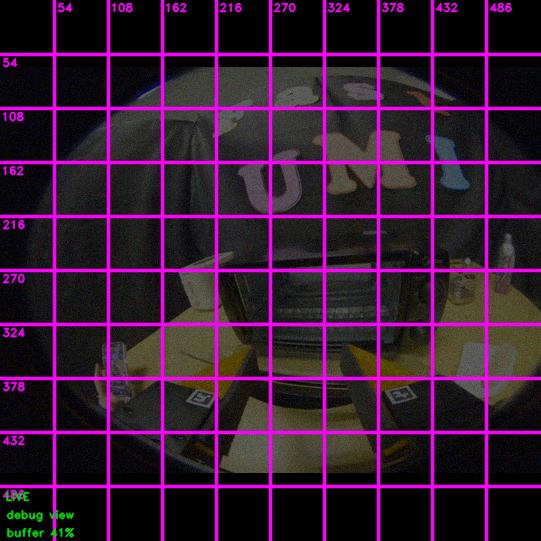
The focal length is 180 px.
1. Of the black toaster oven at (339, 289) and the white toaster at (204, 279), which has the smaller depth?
The black toaster oven.
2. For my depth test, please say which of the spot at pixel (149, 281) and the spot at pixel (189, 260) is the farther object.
The spot at pixel (189, 260).
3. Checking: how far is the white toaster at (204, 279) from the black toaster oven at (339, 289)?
Approx. 416 millimeters.
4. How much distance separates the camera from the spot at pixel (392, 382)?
Approx. 64 millimeters.
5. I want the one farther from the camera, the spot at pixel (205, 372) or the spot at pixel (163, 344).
The spot at pixel (163, 344).
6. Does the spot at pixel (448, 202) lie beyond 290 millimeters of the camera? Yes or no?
Yes.
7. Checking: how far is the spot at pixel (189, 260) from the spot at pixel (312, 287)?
Approx. 782 millimeters.
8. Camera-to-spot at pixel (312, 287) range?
Approx. 465 millimeters.
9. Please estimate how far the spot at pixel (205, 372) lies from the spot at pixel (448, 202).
Approx. 856 millimeters.
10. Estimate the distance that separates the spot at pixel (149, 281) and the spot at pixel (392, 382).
Approx. 992 millimeters.
